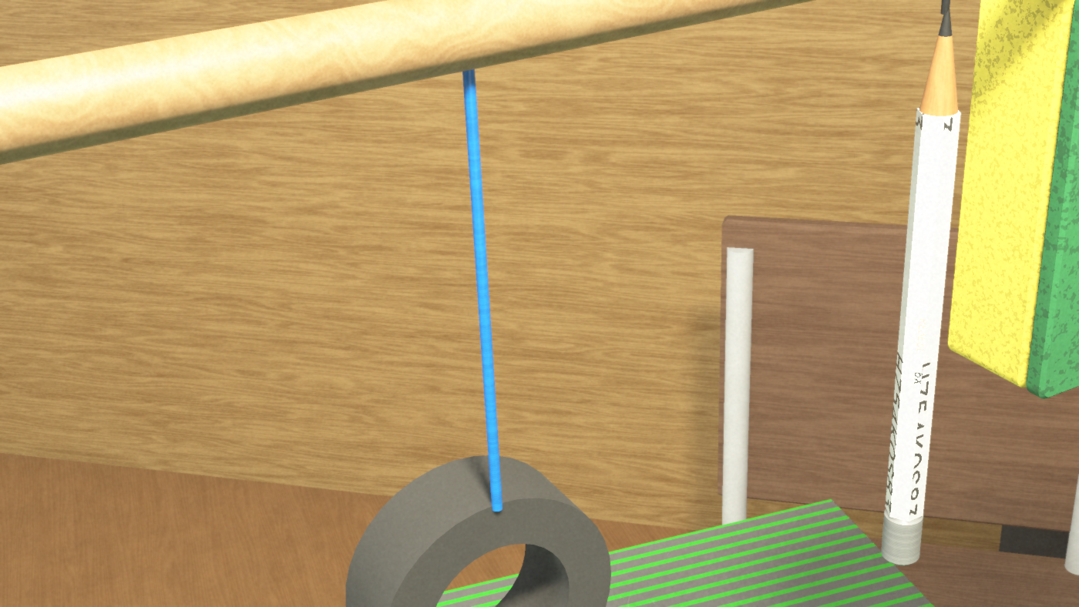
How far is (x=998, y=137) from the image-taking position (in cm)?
34.3

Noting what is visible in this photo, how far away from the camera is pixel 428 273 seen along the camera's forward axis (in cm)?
233.0

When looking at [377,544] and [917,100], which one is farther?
[917,100]

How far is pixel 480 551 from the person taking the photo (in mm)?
274

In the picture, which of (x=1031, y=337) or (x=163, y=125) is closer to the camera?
(x=163, y=125)

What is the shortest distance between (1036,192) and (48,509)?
248.3 centimetres

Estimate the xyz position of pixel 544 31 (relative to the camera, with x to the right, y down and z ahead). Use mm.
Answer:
(1, -45, 231)

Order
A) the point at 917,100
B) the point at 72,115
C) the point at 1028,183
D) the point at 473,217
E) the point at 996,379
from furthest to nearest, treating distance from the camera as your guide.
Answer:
1. the point at 917,100
2. the point at 996,379
3. the point at 1028,183
4. the point at 473,217
5. the point at 72,115

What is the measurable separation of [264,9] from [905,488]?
2.001 metres

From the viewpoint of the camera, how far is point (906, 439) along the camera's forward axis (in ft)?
1.069

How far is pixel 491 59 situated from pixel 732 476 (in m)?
1.394

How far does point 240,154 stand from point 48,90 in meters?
2.180

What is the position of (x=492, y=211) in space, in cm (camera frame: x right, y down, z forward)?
(-7.5, -14.9, 224.9)

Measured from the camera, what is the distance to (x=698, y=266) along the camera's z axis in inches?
86.64

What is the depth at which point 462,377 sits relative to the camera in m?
2.402

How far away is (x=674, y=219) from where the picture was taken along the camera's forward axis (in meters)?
2.177

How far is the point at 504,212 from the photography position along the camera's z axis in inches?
88.40

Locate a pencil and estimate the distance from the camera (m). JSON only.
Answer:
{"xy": [922, 303], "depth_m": 0.310}
